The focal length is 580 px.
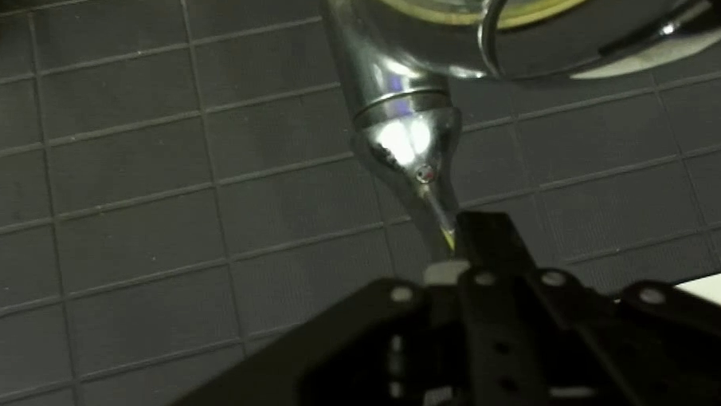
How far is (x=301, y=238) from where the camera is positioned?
14.17 inches

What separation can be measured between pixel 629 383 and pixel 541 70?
87 mm

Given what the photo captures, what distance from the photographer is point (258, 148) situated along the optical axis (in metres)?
0.370

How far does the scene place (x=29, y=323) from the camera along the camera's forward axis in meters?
0.349

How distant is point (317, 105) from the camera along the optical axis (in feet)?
1.231

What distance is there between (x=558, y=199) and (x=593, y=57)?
0.819 ft

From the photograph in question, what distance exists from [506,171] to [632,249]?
9.2 centimetres

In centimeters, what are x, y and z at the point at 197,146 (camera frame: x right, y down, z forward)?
(-10.2, -3.6, 36.9)

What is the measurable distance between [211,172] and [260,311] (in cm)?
9.1

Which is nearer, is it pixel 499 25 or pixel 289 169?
pixel 499 25

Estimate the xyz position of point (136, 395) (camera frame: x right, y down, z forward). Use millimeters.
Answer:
(-128, 110, 342)

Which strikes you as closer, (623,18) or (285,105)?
(623,18)

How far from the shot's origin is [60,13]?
38.4cm

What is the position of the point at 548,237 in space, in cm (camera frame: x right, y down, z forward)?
(11.8, 2.1, 36.4)

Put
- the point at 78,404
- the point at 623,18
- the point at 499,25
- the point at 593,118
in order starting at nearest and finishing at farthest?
the point at 623,18, the point at 499,25, the point at 78,404, the point at 593,118

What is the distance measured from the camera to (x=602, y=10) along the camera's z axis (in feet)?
0.401

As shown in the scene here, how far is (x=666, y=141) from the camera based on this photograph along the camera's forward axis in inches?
14.82

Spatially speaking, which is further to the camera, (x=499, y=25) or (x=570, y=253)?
(x=570, y=253)

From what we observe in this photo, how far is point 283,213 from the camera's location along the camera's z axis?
14.27 inches

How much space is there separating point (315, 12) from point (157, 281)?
19.8cm

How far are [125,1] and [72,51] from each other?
46mm

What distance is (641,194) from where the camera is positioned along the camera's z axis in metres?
0.369

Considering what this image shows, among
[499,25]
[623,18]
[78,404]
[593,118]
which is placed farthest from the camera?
[593,118]
